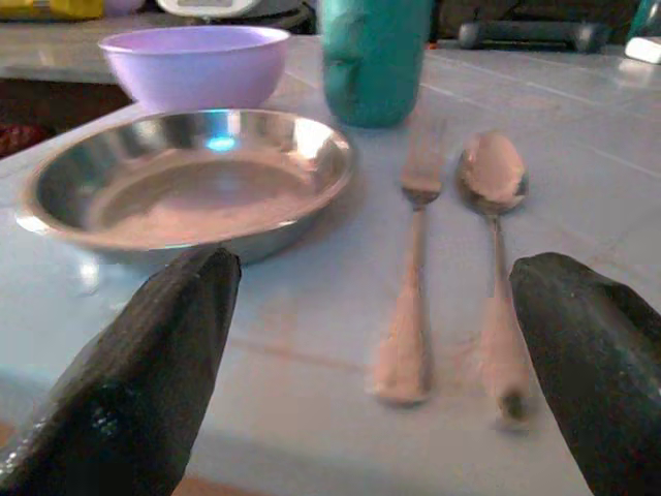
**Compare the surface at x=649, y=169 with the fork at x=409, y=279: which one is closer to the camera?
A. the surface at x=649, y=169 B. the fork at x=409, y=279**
B

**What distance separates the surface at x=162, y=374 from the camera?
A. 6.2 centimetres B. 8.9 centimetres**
A

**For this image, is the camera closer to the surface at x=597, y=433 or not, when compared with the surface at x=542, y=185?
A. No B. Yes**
B

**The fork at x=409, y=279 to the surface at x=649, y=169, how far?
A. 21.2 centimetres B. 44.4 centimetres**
A

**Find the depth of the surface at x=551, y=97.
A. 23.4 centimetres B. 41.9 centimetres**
B

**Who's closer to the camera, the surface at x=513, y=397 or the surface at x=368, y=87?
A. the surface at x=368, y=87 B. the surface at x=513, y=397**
B

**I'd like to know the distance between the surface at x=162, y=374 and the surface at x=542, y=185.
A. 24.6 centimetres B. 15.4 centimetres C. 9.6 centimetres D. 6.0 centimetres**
A

